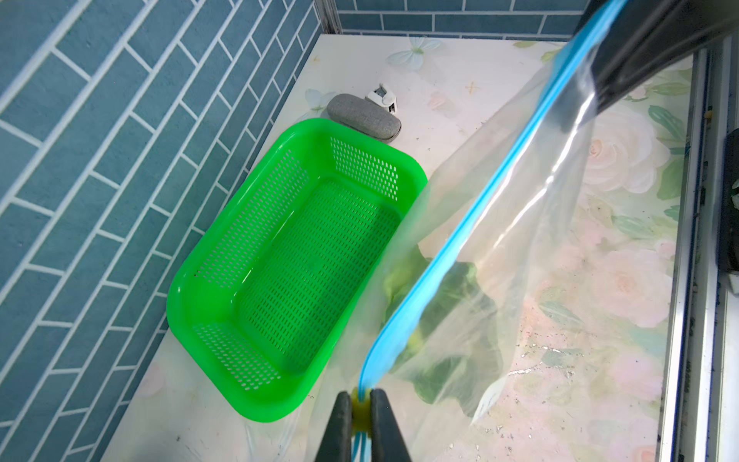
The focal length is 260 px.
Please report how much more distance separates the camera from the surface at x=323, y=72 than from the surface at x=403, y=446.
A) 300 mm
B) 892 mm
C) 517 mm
C) 517 mm
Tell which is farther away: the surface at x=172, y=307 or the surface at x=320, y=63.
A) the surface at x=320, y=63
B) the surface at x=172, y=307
A) the surface at x=320, y=63
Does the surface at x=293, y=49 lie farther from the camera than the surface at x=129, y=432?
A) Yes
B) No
A) Yes
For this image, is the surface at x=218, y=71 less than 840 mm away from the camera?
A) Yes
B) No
A) Yes
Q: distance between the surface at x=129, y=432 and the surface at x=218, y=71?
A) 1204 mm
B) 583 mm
B) 583 mm
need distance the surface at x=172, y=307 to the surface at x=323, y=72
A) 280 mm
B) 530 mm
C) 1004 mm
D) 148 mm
B) 530 mm
